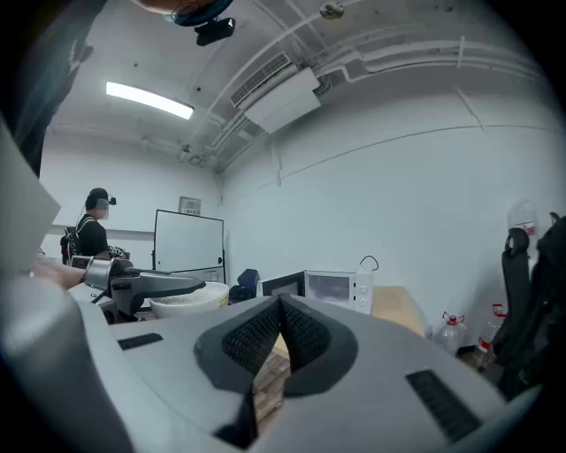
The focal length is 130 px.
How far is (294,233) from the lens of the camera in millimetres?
1547

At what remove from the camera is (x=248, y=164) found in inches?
88.06

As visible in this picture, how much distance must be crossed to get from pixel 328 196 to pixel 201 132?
2.40m

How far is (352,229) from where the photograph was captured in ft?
3.81

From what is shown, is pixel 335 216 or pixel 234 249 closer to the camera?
pixel 335 216

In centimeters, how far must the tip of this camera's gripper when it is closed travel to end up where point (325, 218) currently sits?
130.6

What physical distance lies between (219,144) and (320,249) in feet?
7.77

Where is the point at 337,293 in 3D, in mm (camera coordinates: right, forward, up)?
(315, 700, -387)

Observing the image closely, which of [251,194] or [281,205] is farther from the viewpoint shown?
[251,194]

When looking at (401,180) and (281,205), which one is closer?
(401,180)

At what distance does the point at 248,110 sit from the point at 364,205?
1707mm

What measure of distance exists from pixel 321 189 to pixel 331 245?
598 mm

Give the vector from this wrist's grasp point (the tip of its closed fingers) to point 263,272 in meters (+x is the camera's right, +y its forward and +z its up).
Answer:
(-0.276, 1.698, -0.582)

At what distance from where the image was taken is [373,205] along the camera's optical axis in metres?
1.06

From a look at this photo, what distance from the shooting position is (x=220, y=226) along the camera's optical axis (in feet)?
7.21

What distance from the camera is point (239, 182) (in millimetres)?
2365

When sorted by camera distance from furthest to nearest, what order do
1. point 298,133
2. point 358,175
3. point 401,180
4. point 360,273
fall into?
point 298,133 > point 358,175 > point 401,180 > point 360,273

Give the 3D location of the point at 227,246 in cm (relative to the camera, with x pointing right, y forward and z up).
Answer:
(-105.6, 241.4, -37.3)

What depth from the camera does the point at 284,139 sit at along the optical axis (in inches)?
69.85

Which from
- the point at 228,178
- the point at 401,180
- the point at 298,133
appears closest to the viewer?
the point at 401,180

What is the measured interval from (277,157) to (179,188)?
194.9 centimetres

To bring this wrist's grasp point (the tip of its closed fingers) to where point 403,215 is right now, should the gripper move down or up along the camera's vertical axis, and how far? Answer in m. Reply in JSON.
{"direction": "up", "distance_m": 0.149}

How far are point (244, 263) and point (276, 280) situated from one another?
1.56 m

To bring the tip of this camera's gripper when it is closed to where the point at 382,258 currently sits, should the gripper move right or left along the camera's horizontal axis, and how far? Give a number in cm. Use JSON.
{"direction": "right", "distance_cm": 86.0}

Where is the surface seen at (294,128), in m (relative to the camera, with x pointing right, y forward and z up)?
(0.169, 1.674, 1.421)

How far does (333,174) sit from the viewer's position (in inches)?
51.44

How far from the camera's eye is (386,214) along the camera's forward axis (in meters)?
0.99
